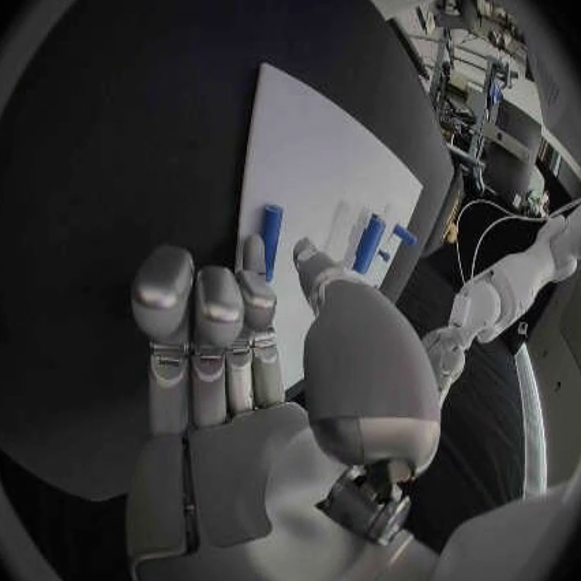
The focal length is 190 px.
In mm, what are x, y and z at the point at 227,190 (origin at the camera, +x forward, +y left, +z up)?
(117, 44, 57)

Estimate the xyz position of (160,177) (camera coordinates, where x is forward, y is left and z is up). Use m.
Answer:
(0.085, 0.077, 0.055)

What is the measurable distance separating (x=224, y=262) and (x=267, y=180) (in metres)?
0.062

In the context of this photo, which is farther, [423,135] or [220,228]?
[423,135]

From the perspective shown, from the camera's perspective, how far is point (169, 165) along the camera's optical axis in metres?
0.086

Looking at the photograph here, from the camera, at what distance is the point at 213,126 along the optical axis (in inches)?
3.51

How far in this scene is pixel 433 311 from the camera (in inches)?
61.83

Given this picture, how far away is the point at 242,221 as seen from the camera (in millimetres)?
130

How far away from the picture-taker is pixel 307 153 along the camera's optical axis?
0.434 ft

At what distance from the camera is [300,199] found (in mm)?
152

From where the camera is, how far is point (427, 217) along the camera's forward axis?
0.456m

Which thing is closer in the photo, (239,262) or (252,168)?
(252,168)

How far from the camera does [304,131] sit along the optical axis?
0.121 metres

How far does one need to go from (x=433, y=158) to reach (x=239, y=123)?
16.47 inches

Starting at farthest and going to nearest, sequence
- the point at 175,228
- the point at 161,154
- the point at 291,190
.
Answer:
the point at 291,190
the point at 175,228
the point at 161,154

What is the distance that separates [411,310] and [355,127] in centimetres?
171.8

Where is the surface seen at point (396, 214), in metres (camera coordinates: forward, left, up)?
(0.283, -0.185, 0.107)

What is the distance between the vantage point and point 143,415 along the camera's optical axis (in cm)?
16.1

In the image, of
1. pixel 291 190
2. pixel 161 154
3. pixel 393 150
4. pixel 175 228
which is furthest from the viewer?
pixel 393 150

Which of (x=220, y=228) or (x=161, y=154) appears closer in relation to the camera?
(x=161, y=154)

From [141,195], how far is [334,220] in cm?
17.6

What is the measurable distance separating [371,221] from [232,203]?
159 mm

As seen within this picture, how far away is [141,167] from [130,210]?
0.074ft
